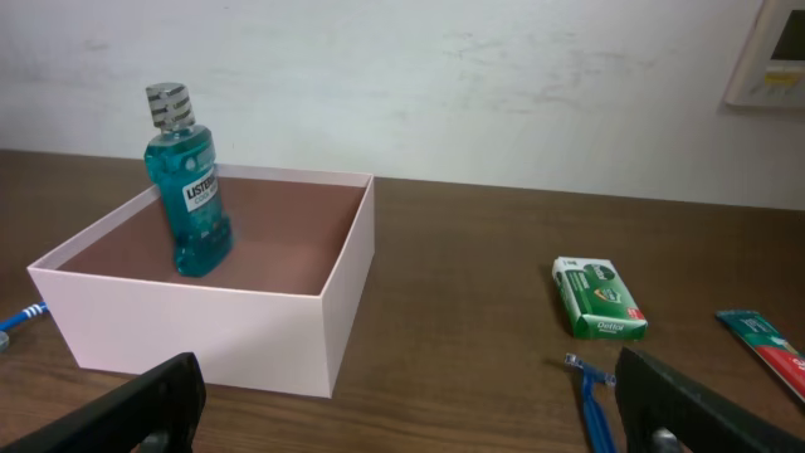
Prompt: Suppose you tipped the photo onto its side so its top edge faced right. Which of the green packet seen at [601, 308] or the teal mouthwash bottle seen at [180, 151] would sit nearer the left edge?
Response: the green packet

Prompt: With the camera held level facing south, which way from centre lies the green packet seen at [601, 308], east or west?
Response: west

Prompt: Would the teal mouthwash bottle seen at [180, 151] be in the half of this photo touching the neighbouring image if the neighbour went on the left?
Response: yes

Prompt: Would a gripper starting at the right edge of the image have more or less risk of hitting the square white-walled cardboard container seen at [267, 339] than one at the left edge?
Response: less

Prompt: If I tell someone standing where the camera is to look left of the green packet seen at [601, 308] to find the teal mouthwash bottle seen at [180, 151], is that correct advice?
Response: yes

